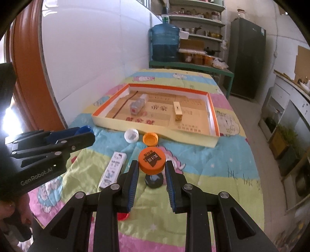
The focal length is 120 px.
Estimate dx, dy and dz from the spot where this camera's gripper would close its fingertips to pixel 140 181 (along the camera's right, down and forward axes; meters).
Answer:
(-0.021, 0.043, 0.056)

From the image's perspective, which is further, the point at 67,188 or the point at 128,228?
the point at 67,188

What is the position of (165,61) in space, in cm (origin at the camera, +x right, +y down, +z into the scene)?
(12.1, -65.5, 95.9)

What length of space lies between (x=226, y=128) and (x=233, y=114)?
0.330 feet

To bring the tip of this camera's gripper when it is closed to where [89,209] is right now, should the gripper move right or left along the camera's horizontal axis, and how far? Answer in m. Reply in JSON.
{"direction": "left", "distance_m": 0.044}

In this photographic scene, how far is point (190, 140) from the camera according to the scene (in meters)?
0.23

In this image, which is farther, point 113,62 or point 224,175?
point 113,62

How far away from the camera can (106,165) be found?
206 millimetres

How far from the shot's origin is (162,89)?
0.41 metres

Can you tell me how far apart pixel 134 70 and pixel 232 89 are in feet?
5.97

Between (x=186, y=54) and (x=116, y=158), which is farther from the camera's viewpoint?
(x=186, y=54)

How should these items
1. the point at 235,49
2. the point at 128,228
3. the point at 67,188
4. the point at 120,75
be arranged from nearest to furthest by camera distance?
the point at 128,228 → the point at 67,188 → the point at 120,75 → the point at 235,49

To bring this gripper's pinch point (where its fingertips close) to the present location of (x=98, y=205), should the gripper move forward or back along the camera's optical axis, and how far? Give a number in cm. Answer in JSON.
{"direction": "back", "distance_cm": 7.3}

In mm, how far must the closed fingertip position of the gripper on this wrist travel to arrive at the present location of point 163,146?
111

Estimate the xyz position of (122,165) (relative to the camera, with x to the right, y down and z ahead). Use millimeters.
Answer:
(-53, 58, 202)

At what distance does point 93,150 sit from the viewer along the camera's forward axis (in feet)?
0.76

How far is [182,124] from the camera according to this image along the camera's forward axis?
0.937 feet

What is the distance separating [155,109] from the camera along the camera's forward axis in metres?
0.33

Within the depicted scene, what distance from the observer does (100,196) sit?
0.211 ft

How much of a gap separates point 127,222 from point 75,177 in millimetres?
129

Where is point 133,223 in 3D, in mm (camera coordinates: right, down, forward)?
(-26, 128, 131)

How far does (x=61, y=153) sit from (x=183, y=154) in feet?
0.65

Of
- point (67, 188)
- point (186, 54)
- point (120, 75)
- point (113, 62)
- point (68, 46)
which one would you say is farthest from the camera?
point (186, 54)

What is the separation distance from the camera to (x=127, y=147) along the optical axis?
0.24 meters

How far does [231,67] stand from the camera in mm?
1492

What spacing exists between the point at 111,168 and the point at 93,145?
3.29 inches

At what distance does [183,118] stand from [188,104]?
79 millimetres
